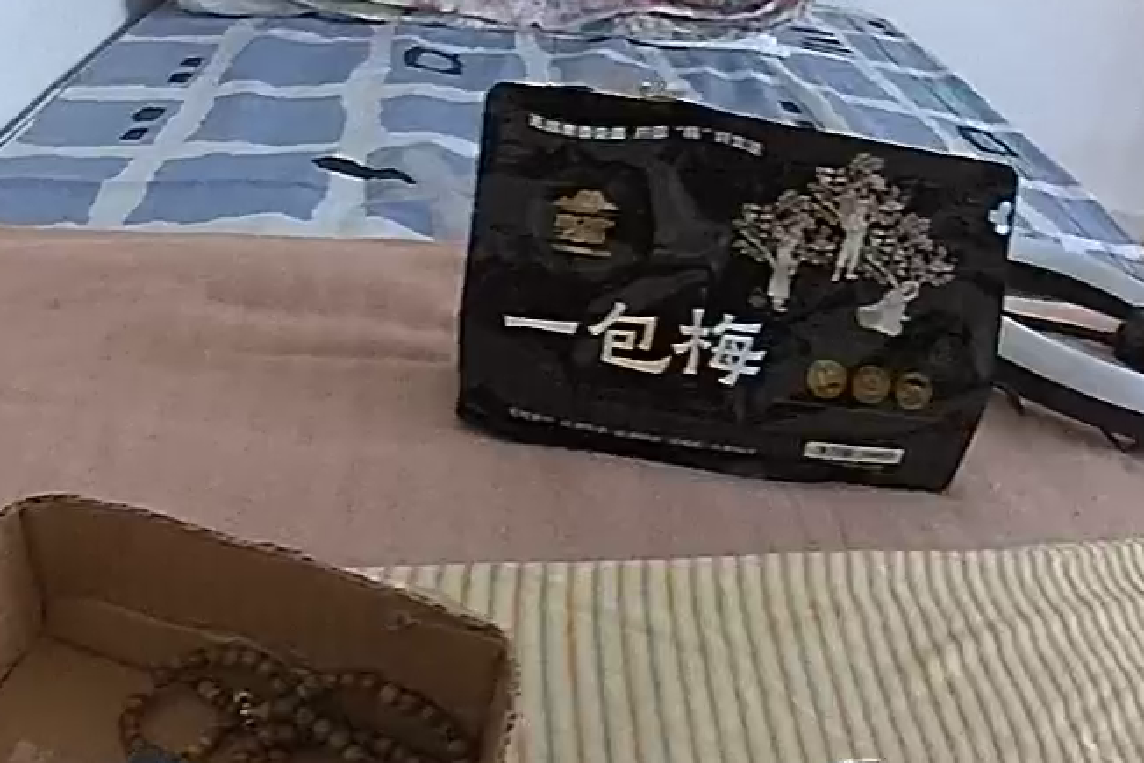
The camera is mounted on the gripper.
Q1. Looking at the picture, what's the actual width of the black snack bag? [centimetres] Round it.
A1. 15 cm

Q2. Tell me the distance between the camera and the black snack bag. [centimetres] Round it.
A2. 45 cm

